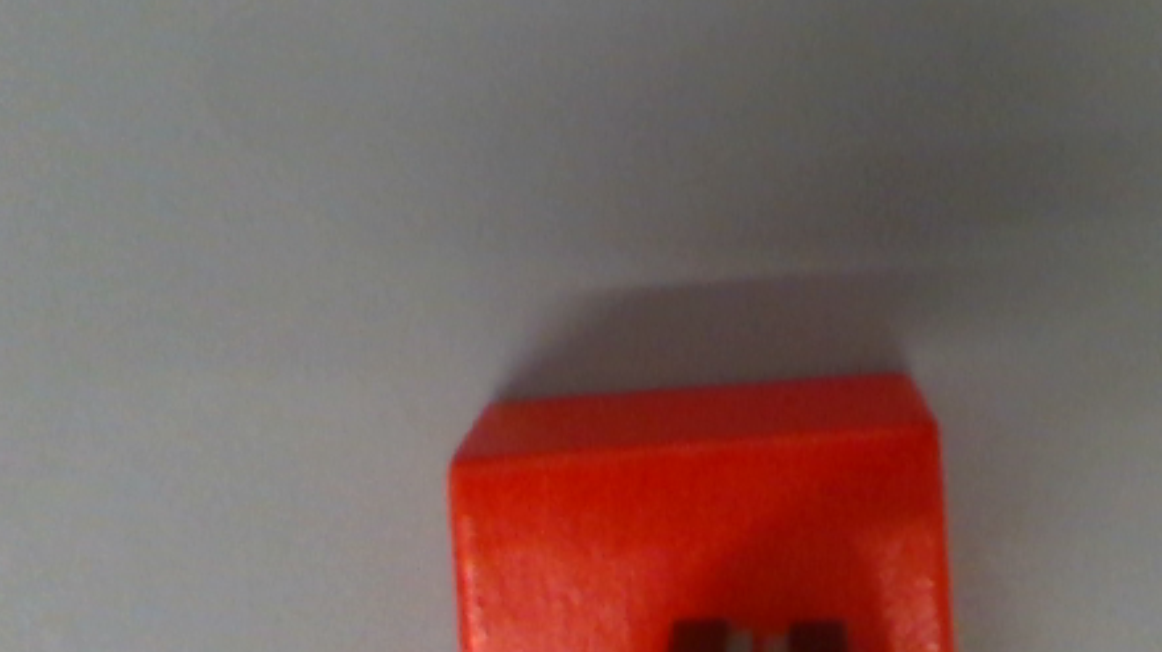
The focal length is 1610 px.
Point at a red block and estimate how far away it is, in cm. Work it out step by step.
Pixel: (767, 508)
Endpoints: (461, 588), (943, 557)
Apparent span = √((943 − 461)² + (588 − 557)²) = 483 px
Real span ≈ 4.4 cm
Distance from the camera = focal length × real span / apparent span = 1610 × 4.4 / 483 = 14.7 cm
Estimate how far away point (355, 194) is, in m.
0.164
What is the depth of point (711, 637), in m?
0.143
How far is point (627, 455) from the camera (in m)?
0.147
